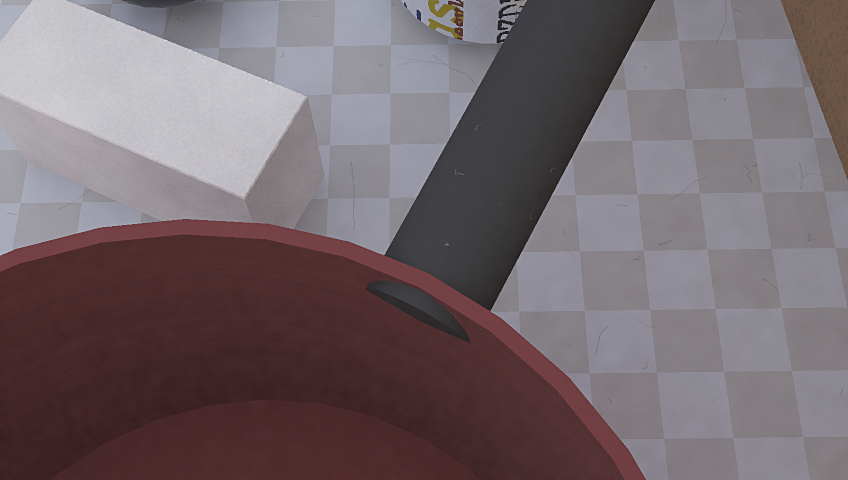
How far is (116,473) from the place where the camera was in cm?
25.4

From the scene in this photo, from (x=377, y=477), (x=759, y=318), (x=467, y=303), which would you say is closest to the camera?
(x=467, y=303)

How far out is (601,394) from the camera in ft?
0.869

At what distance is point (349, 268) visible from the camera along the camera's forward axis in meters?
0.182

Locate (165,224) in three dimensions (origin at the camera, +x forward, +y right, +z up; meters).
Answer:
(0.181, -0.045, 0.003)

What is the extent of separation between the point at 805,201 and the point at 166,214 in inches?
6.94

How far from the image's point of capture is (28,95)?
0.258 metres

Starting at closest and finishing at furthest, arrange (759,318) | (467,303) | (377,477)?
1. (467,303)
2. (377,477)
3. (759,318)

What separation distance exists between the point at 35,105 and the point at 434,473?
134 millimetres

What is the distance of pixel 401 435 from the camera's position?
0.844 feet

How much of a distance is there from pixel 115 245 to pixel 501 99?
73 millimetres

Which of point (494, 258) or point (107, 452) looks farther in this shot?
point (107, 452)

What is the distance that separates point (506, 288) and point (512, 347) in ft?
0.353

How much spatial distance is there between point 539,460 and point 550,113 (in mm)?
68

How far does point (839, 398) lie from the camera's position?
0.263 m

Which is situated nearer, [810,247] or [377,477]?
[377,477]

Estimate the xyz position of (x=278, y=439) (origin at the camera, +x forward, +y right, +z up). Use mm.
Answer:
(257, -36, -50)

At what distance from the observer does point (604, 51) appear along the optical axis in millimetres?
189

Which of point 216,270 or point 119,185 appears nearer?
point 216,270

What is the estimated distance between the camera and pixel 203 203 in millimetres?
260

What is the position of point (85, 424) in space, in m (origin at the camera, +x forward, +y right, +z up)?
(0.244, -0.080, -0.043)

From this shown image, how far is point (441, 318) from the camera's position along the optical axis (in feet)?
0.577

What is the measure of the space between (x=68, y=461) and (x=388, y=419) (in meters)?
0.079
